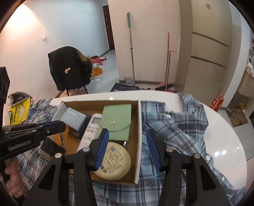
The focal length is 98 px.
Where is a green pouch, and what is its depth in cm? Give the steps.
Location: (117, 122)
Opposite edges: (100, 122), (131, 122)
Span in pixels = 131 - 100 = 31 px
True span ≈ 6.9 cm
Depth = focal length * true span / span in pixels = 98 * 6.9 / 31 = 21.8 cm
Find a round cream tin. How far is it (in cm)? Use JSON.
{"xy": [114, 161], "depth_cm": 13.7}
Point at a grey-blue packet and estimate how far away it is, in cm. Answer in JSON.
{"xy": [74, 118], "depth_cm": 22.1}
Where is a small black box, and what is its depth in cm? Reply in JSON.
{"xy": [50, 149], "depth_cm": 15.0}
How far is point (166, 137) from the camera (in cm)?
18.9
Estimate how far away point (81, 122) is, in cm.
21.9
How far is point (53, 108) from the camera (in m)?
0.303
